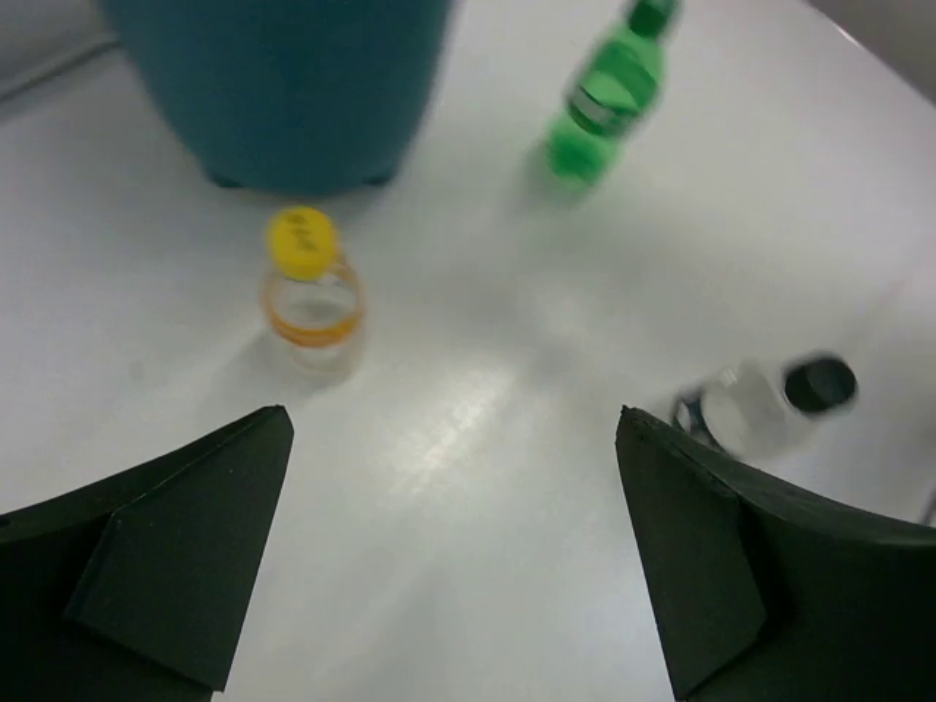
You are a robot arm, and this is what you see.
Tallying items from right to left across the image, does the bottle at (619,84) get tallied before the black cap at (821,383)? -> No.
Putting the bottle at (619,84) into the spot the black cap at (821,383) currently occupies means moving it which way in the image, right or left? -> Right.
